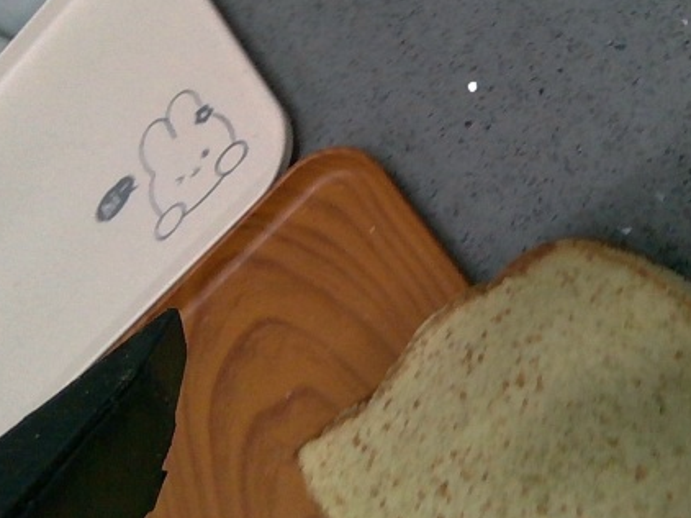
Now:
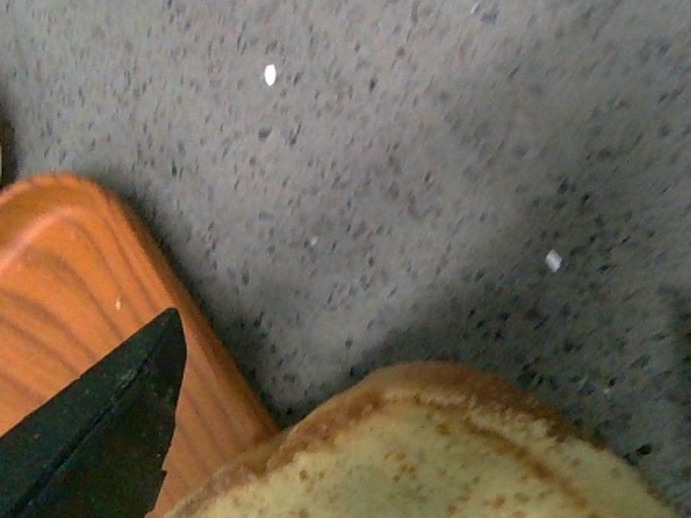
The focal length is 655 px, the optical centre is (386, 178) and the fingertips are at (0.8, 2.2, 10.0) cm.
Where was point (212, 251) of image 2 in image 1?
[433, 197]
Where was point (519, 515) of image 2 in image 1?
[630, 296]
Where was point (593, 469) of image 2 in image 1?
[669, 275]
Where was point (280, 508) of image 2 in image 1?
[494, 310]
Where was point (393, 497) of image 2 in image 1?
[560, 295]
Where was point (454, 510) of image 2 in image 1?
[594, 298]
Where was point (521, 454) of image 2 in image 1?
[632, 266]
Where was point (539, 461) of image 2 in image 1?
[641, 268]
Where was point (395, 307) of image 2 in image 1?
[555, 227]
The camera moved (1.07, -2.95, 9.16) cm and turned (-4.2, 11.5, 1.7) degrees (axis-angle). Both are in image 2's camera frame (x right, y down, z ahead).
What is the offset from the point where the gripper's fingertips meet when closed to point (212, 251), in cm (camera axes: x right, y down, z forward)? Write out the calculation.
In image 1: (433, 197)
Lens distortion: small
With the camera's turn undone = (433, 197) rotated by (4.2, -11.5, -1.7) degrees = (301, 149)
Parallax in y = 149 − 251 = -102 px
Pixels from centre = 149 − 178 = -29 px
Depth = (focal length × move down − pixels from centre × move ahead) / parallax = (655 × (-2.95) − (-29) × 9.16) / (-102) = (-1932.25 − (-265.64)) / (-102) = -1666.61 / (-102) = 16.3 cm
Right of the camera = (x − centre x) × depth / focal length = (212 − 386) × 16.3 / 655 = -4.3 cm
Down from the camera = (y − centre y) × depth / focal length = (251 − 178) × 16.3 / 655 = 1.8 cm
From the fingertips = (right, down, depth) − fingertips = (-4.3, 1.8, 16.3) − (0.8, 2.2, 10.0) = (-5.1, -0.4, 6.3) cm
Is that point where the fingertips would close? no
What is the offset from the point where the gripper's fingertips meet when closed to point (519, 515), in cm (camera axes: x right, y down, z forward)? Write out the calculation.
In image 1: (630, 296)
Lens distortion: small
With the camera's turn undone = (630, 296) rotated by (4.2, -11.5, -1.7) degrees = (490, 237)
Parallax in y = 237 − 515 = -278 px
Pixels from centre = 237 − 178 = 59 px
Depth = (focal length × move down − pixels from centre × move ahead) / parallax = (655 × (-2.95) − 59 × 9.16) / (-278) = (-1932.25 − 540.44) / (-278) = -2472.69 / (-278) = 8.9 cm
Right of the camera = (x − centre x) × depth / focal length = (519 − 386) × 8.9 / 655 = 1.8 cm
Down from the camera = (y − centre y) × depth / focal length = (515 − 178) × 8.9 / 655 = 4.6 cm
From the fingertips = (right, down, depth) − fingertips = (1.8, 4.6, 8.9) − (0.8, 2.2, 10.0) = (1.0, 2.4, -1.1) cm
Is that point where the fingertips would close? maybe
